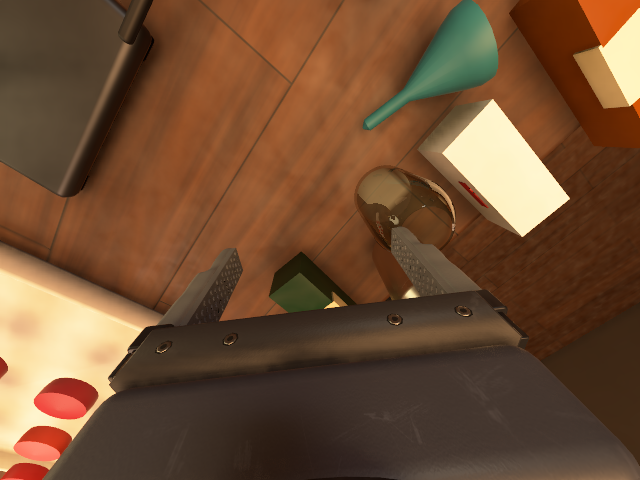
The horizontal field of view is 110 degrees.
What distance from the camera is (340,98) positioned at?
0.702ft

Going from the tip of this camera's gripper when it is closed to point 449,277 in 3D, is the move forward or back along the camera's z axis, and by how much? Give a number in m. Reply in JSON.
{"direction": "back", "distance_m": 0.062}

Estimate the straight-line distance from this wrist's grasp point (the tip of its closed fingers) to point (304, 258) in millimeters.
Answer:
114

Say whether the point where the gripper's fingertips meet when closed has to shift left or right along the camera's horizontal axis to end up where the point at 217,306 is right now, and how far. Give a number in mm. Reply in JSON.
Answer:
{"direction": "left", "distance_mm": 52}

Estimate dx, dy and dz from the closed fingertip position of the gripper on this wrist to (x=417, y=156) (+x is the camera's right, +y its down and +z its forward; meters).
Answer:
(0.107, -0.096, 0.076)

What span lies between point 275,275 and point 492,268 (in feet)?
4.447

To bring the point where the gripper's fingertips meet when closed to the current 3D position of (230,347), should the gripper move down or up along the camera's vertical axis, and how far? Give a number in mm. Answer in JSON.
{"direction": "down", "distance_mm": 24}

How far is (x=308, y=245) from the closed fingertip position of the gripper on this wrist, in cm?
11.7

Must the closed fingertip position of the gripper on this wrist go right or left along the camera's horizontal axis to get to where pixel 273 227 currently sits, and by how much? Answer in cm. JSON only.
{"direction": "left", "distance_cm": 5.2}

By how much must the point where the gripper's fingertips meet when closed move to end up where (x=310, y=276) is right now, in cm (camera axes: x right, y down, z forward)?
(-0.7, 3.4, 9.1)

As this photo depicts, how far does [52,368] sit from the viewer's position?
0.345 m

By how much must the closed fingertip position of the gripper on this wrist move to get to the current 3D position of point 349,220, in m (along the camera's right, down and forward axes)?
(0.039, -0.030, 0.104)

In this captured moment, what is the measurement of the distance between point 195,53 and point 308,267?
22.8 centimetres

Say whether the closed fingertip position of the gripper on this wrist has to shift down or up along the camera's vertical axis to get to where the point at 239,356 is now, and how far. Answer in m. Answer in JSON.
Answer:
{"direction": "down", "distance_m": 0.026}

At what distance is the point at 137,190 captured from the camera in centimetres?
24.3

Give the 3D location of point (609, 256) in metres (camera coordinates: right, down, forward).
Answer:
(1.552, 0.088, 1.207)

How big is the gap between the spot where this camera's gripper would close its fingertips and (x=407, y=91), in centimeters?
16.0

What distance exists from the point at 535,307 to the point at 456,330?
6.011ft

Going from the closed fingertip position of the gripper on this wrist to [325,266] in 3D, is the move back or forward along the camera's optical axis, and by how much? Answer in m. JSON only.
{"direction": "forward", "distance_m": 0.130}

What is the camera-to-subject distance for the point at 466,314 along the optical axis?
0.217ft
